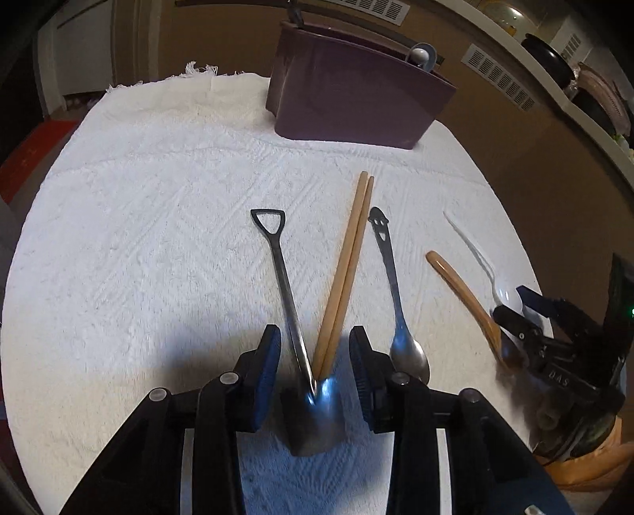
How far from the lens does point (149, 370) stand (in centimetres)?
9.7

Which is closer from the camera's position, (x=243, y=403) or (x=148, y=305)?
(x=243, y=403)

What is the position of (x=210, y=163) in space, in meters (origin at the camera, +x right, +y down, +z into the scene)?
(-0.082, -0.083, 0.164)

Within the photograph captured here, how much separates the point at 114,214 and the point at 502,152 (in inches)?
38.57

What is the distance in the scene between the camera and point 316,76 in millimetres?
146

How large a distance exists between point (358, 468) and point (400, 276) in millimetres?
130

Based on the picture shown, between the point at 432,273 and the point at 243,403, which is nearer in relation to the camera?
the point at 243,403

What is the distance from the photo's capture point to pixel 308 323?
13.5cm

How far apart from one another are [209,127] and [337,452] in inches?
10.47

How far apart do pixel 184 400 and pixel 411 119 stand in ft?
0.97

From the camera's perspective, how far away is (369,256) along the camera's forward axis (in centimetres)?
16.7

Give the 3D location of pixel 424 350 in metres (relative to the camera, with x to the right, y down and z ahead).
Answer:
(0.074, 0.055, 0.148)

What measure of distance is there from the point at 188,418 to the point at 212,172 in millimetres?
162

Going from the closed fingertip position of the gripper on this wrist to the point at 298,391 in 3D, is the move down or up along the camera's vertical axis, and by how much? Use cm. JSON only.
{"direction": "down", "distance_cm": 2.9}

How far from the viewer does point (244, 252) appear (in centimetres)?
14.2

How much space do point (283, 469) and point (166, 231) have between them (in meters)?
0.15

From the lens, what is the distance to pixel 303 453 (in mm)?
101

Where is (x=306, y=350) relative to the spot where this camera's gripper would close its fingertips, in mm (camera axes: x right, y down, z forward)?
(-5, 9, -3)

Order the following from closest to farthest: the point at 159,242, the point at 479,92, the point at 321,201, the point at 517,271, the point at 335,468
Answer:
the point at 335,468, the point at 159,242, the point at 321,201, the point at 517,271, the point at 479,92

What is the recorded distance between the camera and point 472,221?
237mm

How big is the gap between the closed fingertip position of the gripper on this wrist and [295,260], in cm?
4.6

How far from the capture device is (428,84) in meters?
0.17

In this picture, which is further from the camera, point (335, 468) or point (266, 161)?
point (266, 161)

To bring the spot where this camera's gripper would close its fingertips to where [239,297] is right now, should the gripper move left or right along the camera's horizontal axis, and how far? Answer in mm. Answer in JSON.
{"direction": "left", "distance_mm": 42}

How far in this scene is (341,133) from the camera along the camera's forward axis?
21.3cm

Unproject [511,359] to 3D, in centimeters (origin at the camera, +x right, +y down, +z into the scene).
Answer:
(17.6, 8.1, 15.6)

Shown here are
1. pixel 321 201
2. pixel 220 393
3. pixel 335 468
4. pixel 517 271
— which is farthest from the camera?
pixel 517 271
